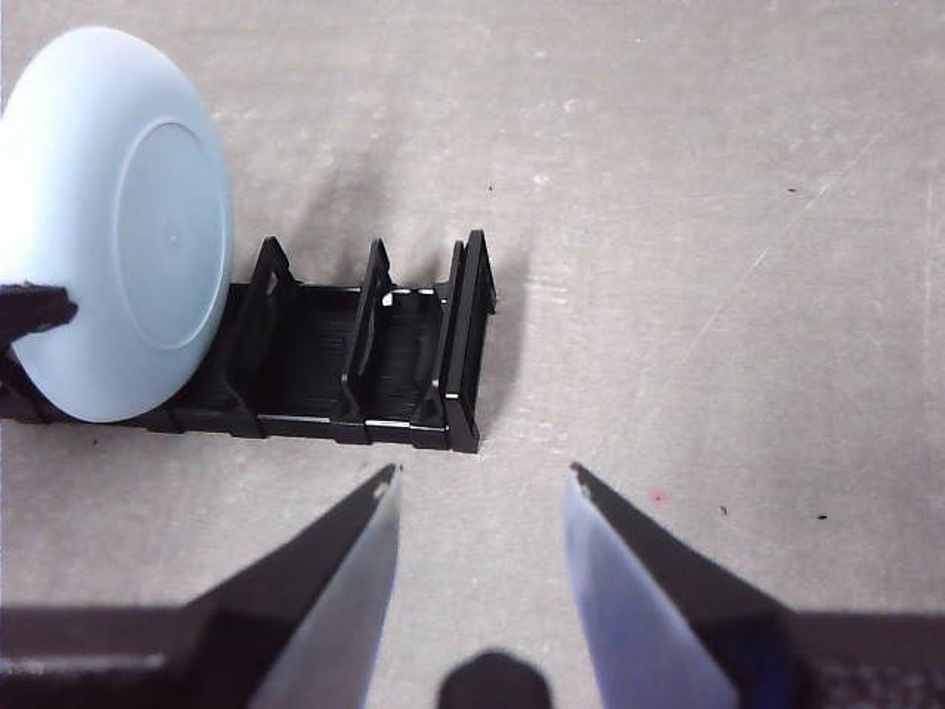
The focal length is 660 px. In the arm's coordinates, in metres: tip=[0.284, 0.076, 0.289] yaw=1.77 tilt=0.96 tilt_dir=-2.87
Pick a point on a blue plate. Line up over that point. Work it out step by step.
Blue plate: pixel (126, 302)
Going straight down, the gripper lands at: (529, 698)
Offset right in the picture ~ -0.182 m
Offset up in the picture ~ 0.150 m
Picture right, in the arm's axes = (cos(yaw), sin(yaw)) = (cos(1.77), sin(1.77)) = (-0.198, 0.980)
Picture up, in the arm's axes = (-sin(yaw), cos(yaw)) = (-0.980, -0.198)
Move = offset right * picture right + offset up * picture up = -0.182 * (-0.198, 0.980) + 0.150 * (-0.980, -0.198) = (-0.111, -0.208) m
Target = tip + move = (0.284, 0.076) + (-0.111, -0.208) = (0.173, -0.132) m
Length of the move = sqrt((-0.111)**2 + (-0.208)**2) = 0.236 m
Lined up already (within 0.02 m)? 0.236 >= 0.02, so no
